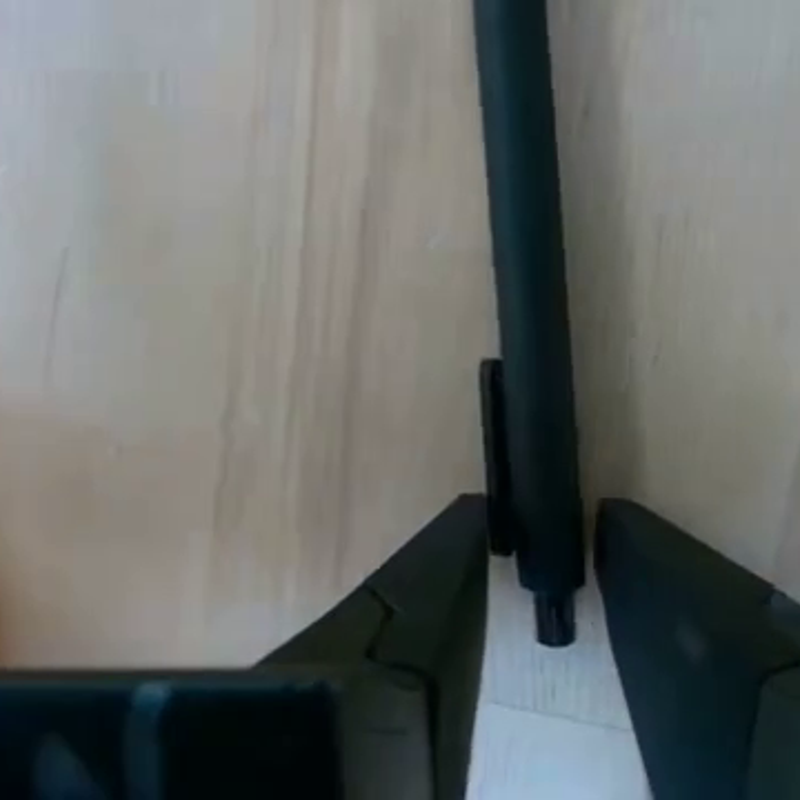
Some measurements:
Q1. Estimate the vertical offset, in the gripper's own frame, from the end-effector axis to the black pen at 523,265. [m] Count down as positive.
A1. -0.041

